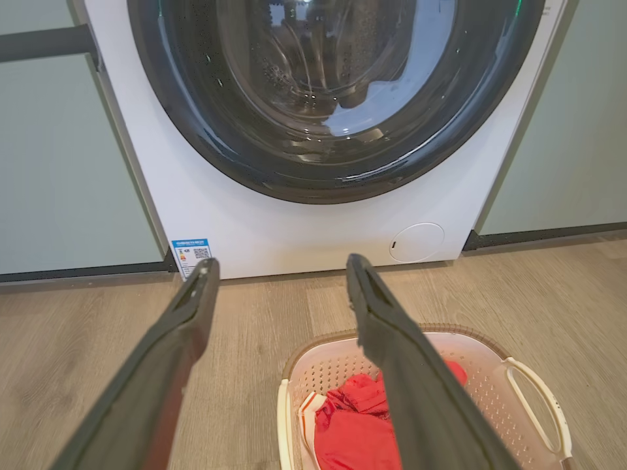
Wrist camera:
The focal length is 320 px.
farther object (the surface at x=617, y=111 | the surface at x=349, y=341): the surface at x=617, y=111
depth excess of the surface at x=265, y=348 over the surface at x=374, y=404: 142 mm
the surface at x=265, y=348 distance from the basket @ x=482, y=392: 346 mm
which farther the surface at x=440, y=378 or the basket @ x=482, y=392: the basket @ x=482, y=392
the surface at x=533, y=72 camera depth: 473 mm
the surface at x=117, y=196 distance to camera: 516 mm
